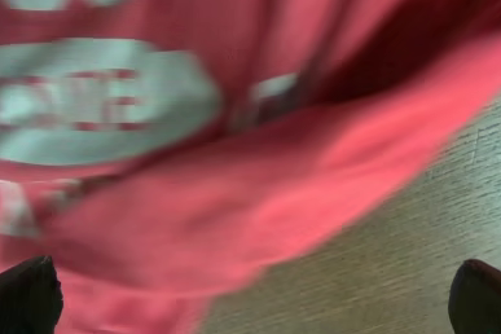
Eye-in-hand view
(1) how far do I still have to push forward to be even with the cloth at column 162, row 73
Solution: 10.1 cm
(2) Is the cloth at column 162, row 73 sitting left or right of the fingertips?
Solution: Left
(3) In the wrist cam view, is the cloth at column 162, row 73 up or down from where the gripper points, and by how much?
Solution: Up: 1.7 cm
